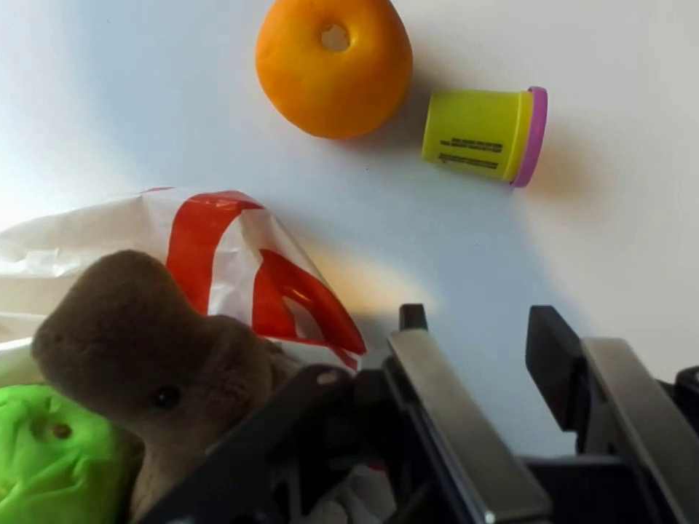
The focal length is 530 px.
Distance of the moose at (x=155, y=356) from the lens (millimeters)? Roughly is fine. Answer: 148
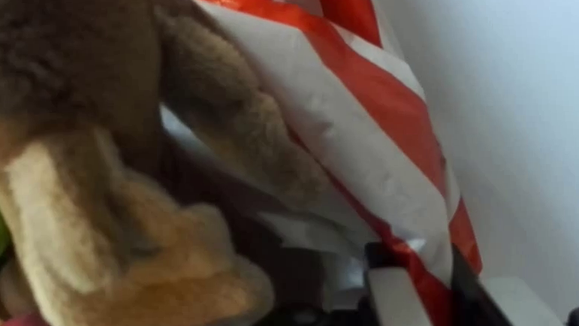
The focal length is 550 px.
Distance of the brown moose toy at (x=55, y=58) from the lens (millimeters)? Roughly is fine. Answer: 92
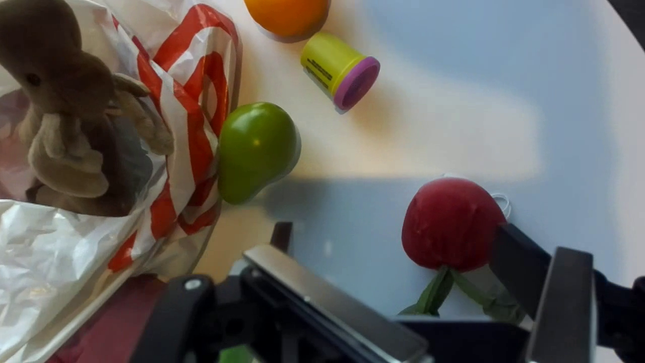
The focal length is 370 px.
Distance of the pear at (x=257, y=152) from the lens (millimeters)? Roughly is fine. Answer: 299
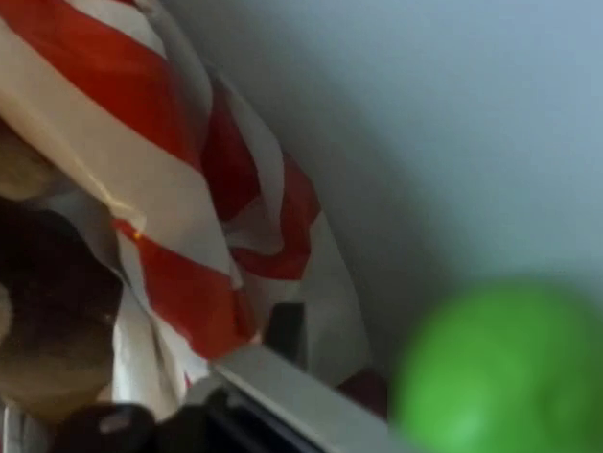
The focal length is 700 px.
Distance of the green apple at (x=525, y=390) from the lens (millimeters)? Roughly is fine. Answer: 180
